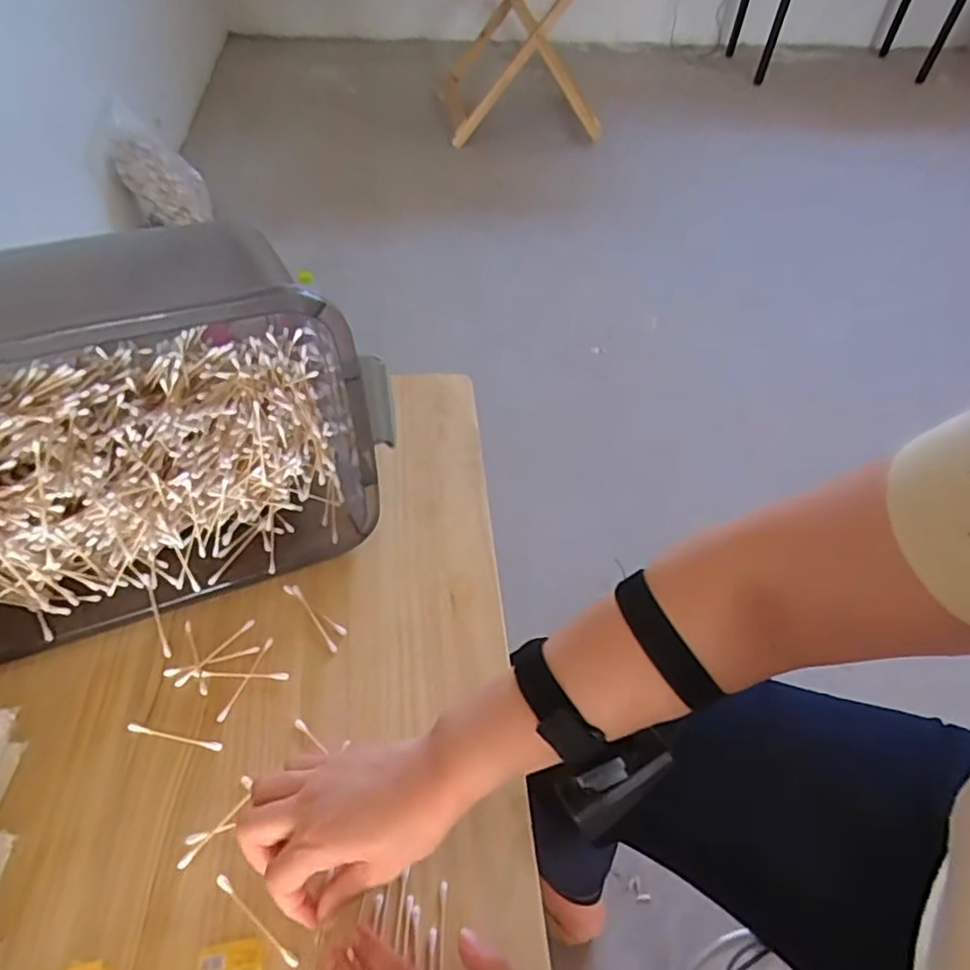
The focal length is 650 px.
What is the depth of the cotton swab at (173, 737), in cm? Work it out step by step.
Edge pixels: (127, 727), (223, 748)
Physical size ≈ 7.1 cm
Size in pixels = √((223 - 127)² + (748 - 727)²) = 98 px
Distance = focal length × physical size / size in pixels = 650 × 7.1 / 98 = 47.1 cm
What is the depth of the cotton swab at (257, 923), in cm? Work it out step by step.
Edge pixels: (217, 876), (297, 969)
Physical size ≈ 7.7 cm
Size in pixels = √((297 - 217)² + (969 - 876)²) = 123 px
Distance = focal length × physical size / size in pixels = 650 × 7.7 / 123 = 40.7 cm
